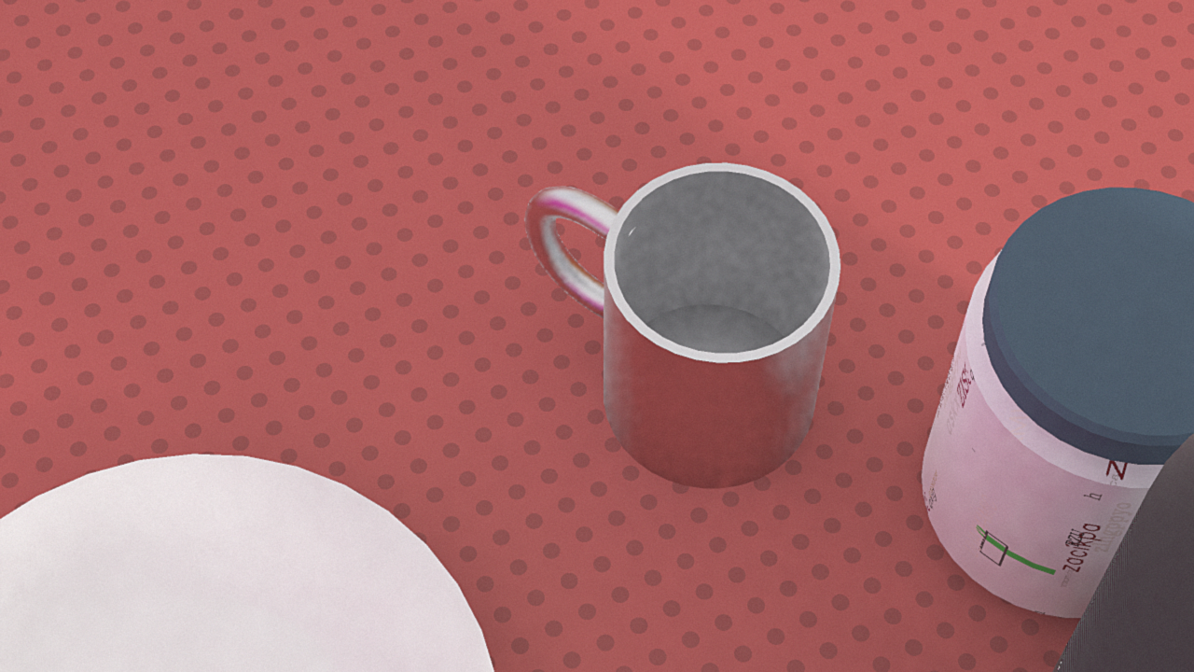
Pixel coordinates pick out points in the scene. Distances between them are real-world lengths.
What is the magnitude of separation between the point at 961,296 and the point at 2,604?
32.6 cm

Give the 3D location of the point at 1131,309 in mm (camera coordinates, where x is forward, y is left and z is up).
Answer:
(553, -145, 7)

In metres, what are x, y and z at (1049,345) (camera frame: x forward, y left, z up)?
(0.547, -0.121, -0.003)

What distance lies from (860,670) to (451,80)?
26.2cm

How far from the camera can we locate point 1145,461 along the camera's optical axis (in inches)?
21.33

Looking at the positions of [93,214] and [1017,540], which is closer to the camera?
[1017,540]

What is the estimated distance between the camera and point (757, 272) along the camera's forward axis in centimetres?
65.9

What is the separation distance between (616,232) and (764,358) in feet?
0.197

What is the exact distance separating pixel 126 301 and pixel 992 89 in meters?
0.315

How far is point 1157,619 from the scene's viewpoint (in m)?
0.378

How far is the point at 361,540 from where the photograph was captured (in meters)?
0.625

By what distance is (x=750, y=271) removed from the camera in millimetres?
661

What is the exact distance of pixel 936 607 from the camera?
0.633 meters

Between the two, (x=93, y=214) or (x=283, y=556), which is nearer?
(x=283, y=556)

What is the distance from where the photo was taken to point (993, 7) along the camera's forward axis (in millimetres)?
754

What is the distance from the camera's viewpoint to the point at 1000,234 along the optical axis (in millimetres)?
703

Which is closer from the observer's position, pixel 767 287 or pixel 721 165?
pixel 721 165
